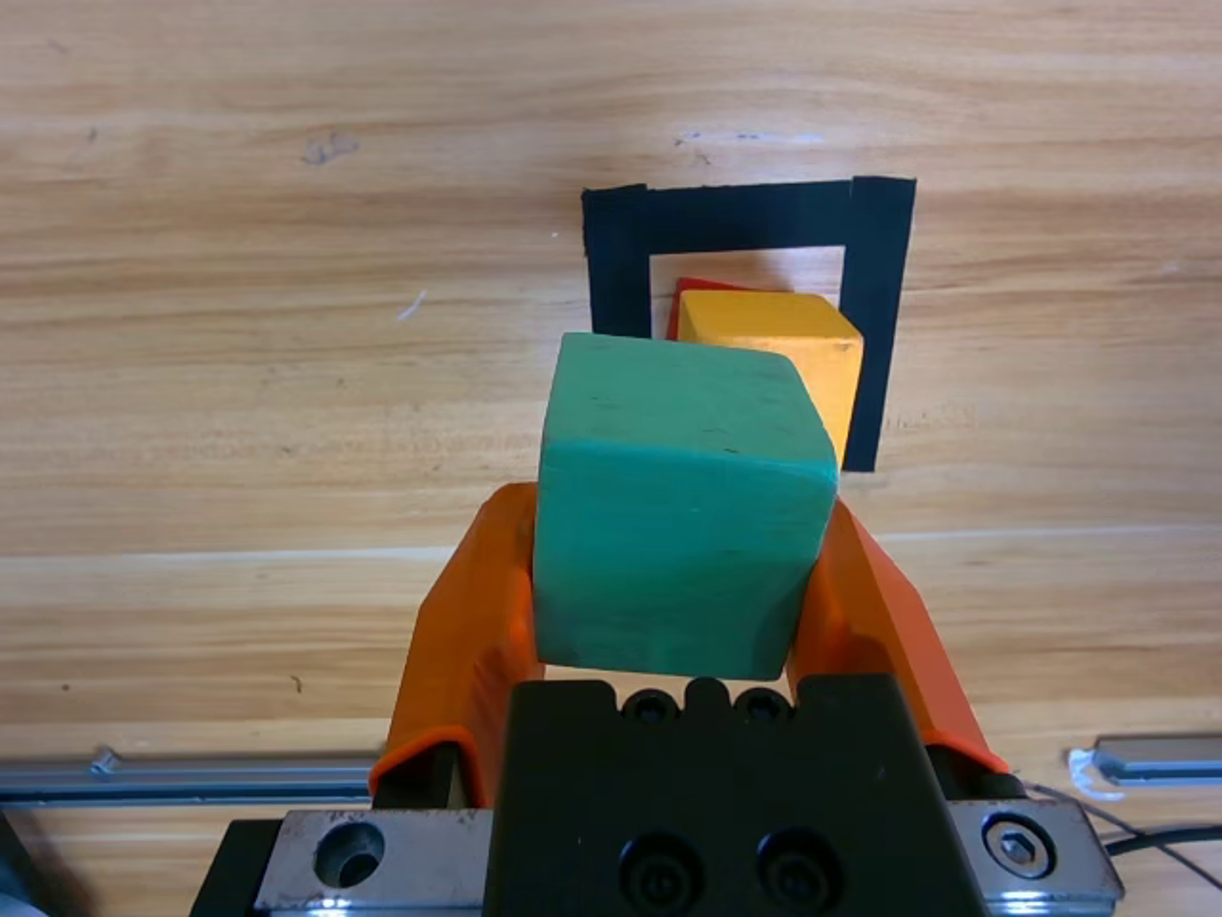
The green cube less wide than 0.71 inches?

no

